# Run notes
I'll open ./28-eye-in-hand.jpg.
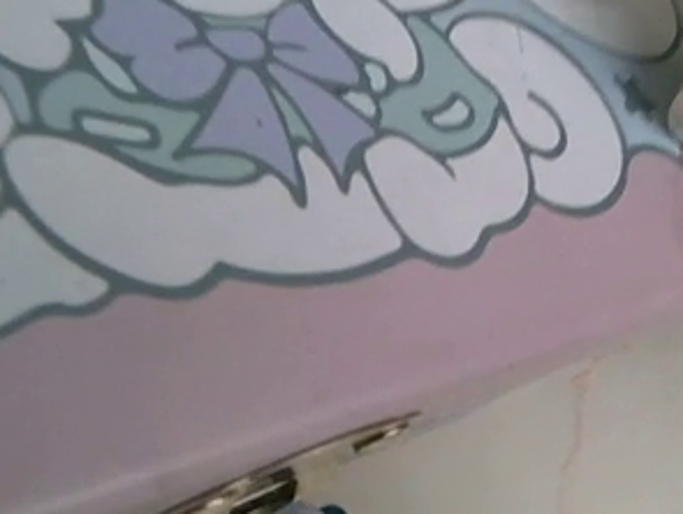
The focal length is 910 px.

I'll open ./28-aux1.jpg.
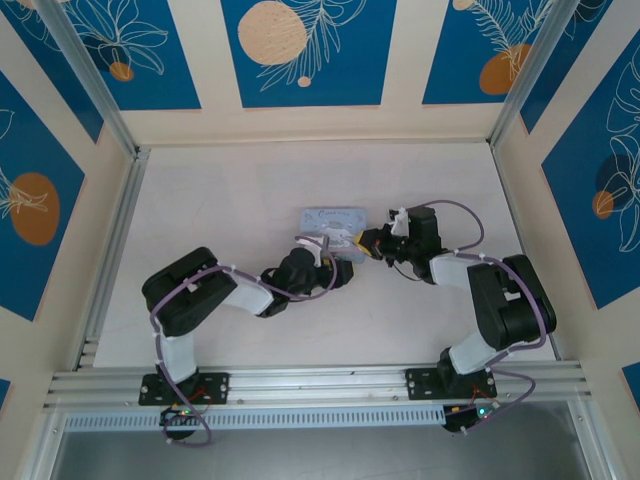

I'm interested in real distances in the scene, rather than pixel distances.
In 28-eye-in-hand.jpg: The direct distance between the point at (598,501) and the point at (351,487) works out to fifty-seven millimetres.
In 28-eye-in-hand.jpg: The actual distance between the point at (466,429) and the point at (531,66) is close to eighty-five millimetres.
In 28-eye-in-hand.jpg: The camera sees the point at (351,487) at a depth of one hundred forty-four millimetres.
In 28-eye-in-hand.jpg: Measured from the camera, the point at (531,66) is ninety-four millimetres away.
